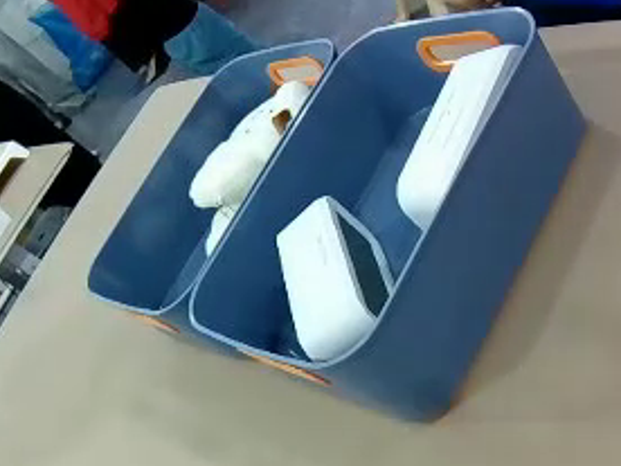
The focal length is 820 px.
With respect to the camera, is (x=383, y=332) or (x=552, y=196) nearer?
(x=383, y=332)

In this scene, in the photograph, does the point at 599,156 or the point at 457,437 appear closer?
the point at 457,437

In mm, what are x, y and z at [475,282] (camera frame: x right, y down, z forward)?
(101, 29, 488)

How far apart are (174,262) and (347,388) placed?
0.363 meters

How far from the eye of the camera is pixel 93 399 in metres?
0.805

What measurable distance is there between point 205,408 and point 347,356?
26.4cm

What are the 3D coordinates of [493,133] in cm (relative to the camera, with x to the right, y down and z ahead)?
(11.1, -6.1, 48.2)

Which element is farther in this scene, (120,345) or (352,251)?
(120,345)

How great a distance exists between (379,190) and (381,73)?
97 mm

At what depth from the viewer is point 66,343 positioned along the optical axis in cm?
93.0

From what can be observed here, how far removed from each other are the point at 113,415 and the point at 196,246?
18.7 centimetres

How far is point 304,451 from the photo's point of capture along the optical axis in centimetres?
55.8

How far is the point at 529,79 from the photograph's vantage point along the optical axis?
501mm

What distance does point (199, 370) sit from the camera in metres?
0.705

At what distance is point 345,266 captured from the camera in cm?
50.9

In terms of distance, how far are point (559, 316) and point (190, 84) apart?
78.2 cm

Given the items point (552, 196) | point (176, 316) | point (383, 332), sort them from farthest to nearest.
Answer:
point (176, 316), point (552, 196), point (383, 332)

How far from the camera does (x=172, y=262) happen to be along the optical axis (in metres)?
0.795

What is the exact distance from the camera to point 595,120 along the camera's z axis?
55.9 centimetres

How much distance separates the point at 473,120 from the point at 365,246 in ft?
0.386

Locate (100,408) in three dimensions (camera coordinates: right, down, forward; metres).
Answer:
(-0.212, 0.175, 0.787)

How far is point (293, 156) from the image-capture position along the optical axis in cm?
63.2

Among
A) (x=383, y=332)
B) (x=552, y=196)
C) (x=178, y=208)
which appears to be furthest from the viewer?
(x=178, y=208)
